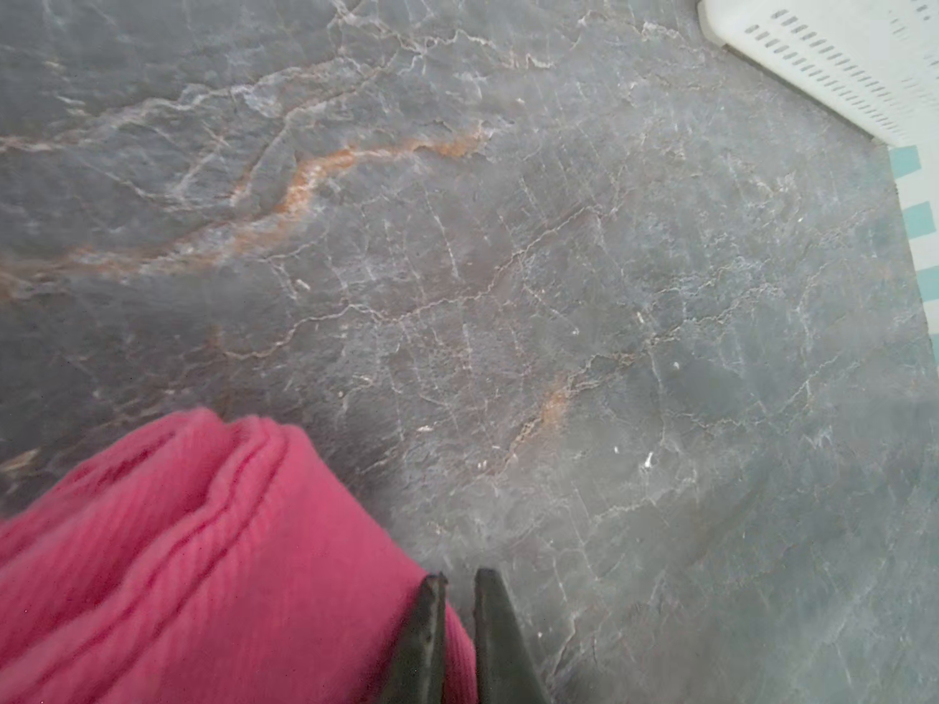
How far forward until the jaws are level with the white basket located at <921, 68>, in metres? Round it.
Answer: The white basket located at <921, 68> is 0.26 m ahead.
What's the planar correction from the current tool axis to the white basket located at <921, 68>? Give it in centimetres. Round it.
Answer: To center the white basket located at <921, 68> on the tool axis, the gripper moves 30 cm to the right and 12 cm up.
